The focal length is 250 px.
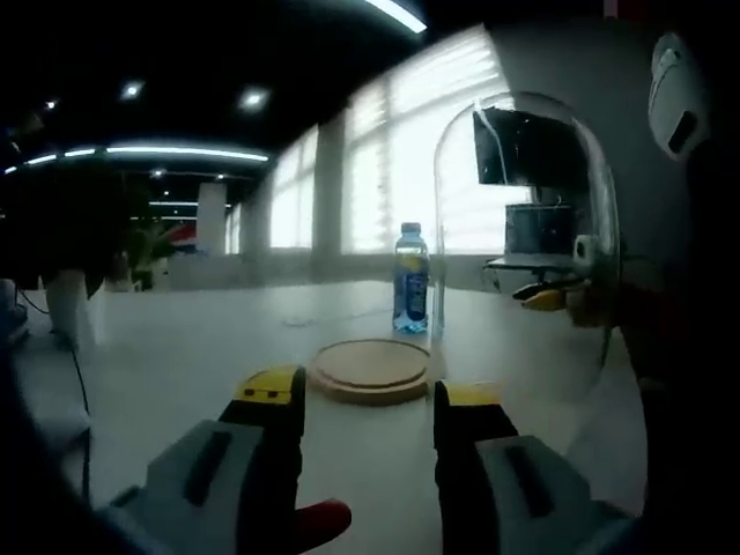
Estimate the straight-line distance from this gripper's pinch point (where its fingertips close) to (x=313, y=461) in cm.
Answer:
10.8

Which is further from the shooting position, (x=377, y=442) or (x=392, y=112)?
(x=392, y=112)

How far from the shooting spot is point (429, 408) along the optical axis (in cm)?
22.0

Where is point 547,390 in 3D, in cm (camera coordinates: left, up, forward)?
(-20.1, -14.0, 21.3)

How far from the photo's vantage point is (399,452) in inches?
6.18

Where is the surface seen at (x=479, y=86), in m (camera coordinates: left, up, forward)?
(-0.696, 1.271, 1.213)

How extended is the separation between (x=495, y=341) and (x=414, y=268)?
8.25 inches

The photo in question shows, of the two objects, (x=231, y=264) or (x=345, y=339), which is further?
(x=231, y=264)

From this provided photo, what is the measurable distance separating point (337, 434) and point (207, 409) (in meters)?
0.14

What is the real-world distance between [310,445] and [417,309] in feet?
1.10

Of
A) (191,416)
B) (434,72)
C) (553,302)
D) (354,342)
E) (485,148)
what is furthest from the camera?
(434,72)

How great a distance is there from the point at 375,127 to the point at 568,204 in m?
1.80

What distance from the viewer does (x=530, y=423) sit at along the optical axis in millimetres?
164

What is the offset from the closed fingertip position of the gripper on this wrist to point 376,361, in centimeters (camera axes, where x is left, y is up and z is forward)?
(-0.1, -6.6, 18.1)

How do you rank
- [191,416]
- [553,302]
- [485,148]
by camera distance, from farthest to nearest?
[485,148]
[553,302]
[191,416]

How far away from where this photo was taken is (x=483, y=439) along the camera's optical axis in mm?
60

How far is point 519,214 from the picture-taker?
0.96 m

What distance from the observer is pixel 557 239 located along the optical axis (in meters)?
0.84

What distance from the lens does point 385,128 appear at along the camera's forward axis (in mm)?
1900

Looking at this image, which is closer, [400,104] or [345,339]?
[345,339]

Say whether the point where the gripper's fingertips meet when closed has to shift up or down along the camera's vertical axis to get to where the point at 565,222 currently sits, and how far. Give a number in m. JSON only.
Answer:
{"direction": "up", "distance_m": 0.262}

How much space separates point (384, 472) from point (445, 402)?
0.11 m

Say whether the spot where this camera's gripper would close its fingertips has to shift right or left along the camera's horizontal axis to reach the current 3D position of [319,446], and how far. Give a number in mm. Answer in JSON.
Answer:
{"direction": "left", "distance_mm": 46}

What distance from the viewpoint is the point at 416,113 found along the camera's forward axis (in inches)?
64.59

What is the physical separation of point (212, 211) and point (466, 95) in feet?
15.94

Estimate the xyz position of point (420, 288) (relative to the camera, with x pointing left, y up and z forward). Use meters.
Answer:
(-0.080, -0.031, 0.456)

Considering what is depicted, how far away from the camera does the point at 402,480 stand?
0.410ft
